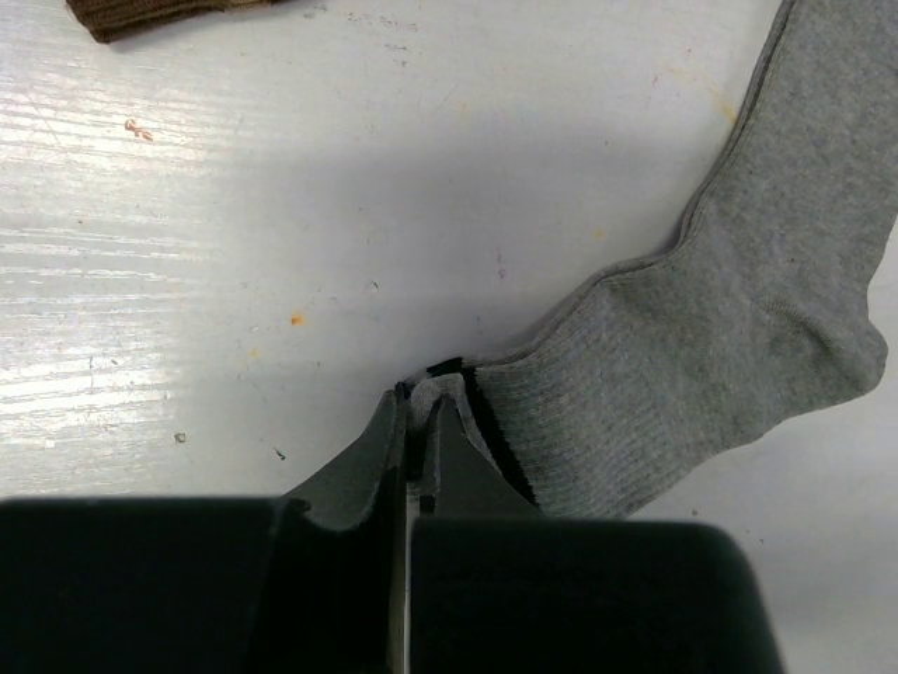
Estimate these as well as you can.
**Question:** If a plan requires the grey ribbed-knit ankle sock at x=684, y=351 to be left of the gripper in the camera view, is that requirement met?
**Answer:** No.

**Question:** If a horizontal line sweeps up the photo from its bottom edge, which would it touch first, the grey ribbed-knit ankle sock at x=684, y=351 or the brown sock at x=110, y=20?
**Answer:** The grey ribbed-knit ankle sock.

**Question:** If the gripper always grabs whichever remaining object is closest to the camera, would it grab the brown sock at x=110, y=20 earlier than the grey ribbed-knit ankle sock at x=684, y=351?
**Answer:** Yes.

